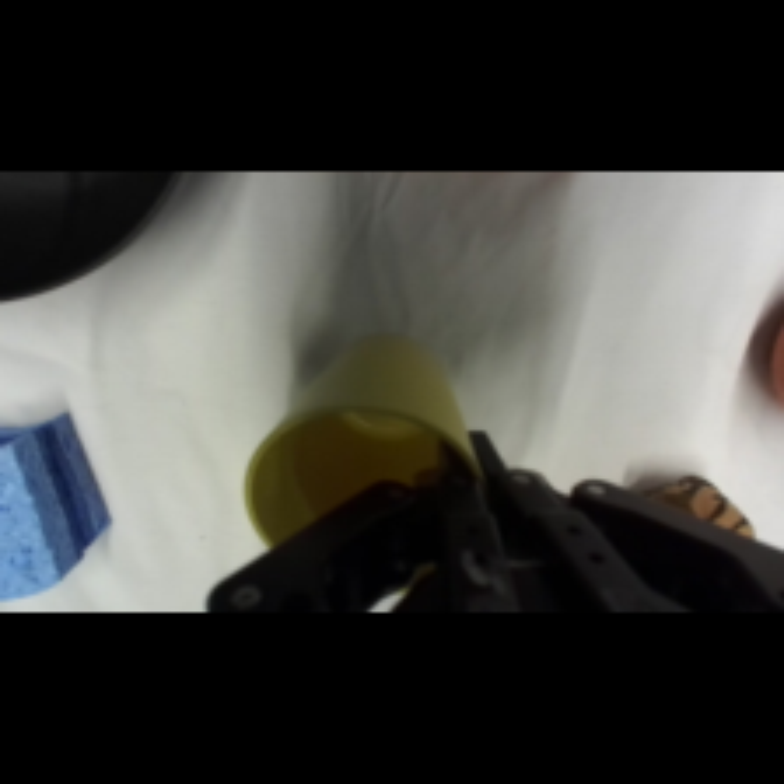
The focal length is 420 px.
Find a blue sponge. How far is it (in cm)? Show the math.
Location: (54, 509)
Endpoints: (54, 421), (54, 582)
Size in the image = 582 − 421 = 161 px
True size ≈ 7.5 cm
Distance from the camera = focal length × true size / size in the image = 420 × 7.5 / 161 = 19.6 cm
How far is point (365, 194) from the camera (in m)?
0.19
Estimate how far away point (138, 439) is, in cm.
21.9
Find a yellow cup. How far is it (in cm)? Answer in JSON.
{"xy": [386, 411], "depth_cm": 11.9}
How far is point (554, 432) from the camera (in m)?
0.24
